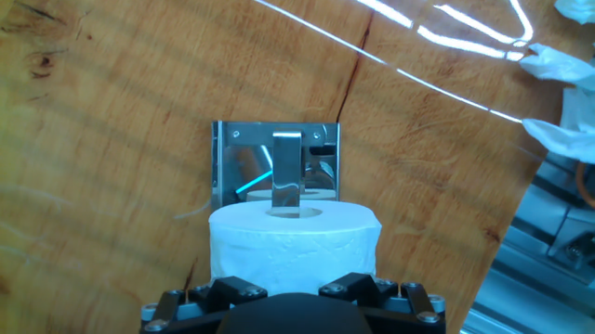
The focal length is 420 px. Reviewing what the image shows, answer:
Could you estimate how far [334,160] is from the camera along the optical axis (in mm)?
336

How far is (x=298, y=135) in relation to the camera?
0.264 meters

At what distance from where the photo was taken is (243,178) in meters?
0.333

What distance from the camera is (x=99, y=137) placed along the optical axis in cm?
33.3

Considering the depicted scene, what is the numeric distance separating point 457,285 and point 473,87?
165mm

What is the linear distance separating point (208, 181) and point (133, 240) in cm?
7.6

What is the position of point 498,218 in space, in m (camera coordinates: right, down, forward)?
(0.165, 0.046, 0.352)

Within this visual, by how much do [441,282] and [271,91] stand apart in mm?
212

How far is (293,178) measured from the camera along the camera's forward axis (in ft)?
0.859

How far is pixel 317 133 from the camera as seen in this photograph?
12.99 inches

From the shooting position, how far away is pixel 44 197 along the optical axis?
33.1cm

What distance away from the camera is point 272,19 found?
1.106 ft

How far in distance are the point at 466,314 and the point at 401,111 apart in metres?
0.179

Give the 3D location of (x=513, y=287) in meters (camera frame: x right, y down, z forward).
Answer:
(0.179, 0.104, 0.355)

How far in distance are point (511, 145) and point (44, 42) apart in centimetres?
38.4

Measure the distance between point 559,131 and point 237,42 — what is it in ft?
0.859

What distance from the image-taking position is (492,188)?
35.1 centimetres

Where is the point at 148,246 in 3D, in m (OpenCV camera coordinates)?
(-0.121, 0.066, 0.337)
